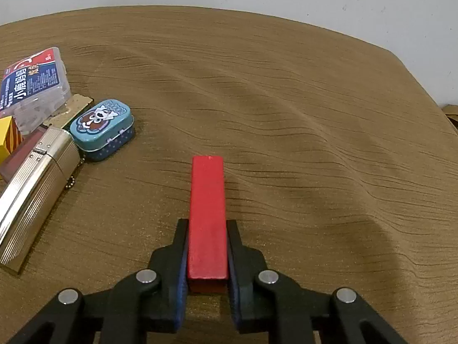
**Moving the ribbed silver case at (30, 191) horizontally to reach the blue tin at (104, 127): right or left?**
right

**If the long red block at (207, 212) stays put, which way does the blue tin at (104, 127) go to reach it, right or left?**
right

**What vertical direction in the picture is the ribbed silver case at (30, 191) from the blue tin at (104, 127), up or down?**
down

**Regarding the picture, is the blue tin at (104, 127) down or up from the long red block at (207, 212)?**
up

